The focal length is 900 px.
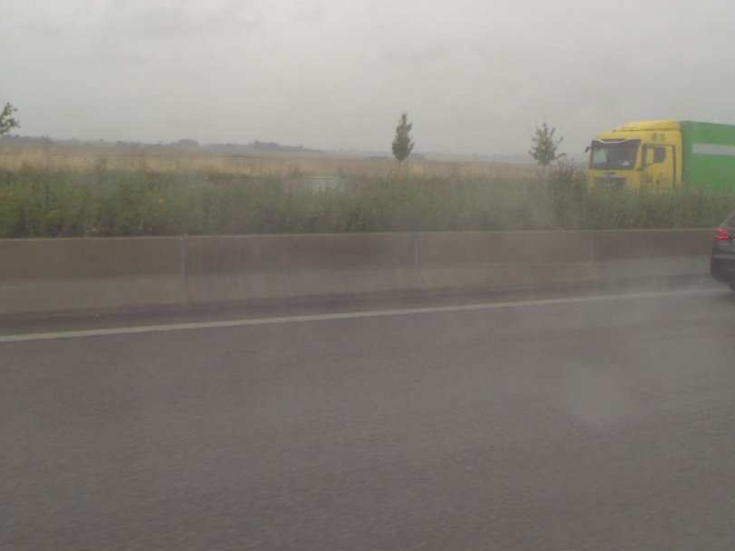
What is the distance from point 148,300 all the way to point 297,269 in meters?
2.07

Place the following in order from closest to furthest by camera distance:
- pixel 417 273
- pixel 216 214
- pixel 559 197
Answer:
pixel 216 214, pixel 417 273, pixel 559 197

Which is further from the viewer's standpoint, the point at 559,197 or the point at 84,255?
the point at 559,197

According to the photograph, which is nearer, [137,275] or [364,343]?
[364,343]

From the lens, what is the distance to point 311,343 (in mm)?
8046

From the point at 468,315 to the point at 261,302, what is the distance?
289cm

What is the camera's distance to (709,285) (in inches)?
447

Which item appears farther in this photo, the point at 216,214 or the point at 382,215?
the point at 382,215

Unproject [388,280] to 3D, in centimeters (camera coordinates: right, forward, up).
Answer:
(28, 1222, -6)

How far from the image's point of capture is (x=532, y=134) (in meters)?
49.5

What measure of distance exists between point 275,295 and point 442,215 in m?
3.22

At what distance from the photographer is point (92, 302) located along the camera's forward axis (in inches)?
390

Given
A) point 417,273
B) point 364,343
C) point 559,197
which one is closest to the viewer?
point 364,343

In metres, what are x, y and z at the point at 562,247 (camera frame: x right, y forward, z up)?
(3.05, 14.32, 0.43)

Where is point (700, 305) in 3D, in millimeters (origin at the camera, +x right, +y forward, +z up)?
(3960, 11044, -325)

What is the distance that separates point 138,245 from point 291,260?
6.76 feet

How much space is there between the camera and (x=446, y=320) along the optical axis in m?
9.25

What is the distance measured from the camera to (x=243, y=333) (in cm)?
823

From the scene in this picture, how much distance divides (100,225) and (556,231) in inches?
281

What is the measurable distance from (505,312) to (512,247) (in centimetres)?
401

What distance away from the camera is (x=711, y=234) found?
11.3 m

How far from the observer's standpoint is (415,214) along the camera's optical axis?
12890 mm

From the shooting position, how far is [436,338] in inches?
331
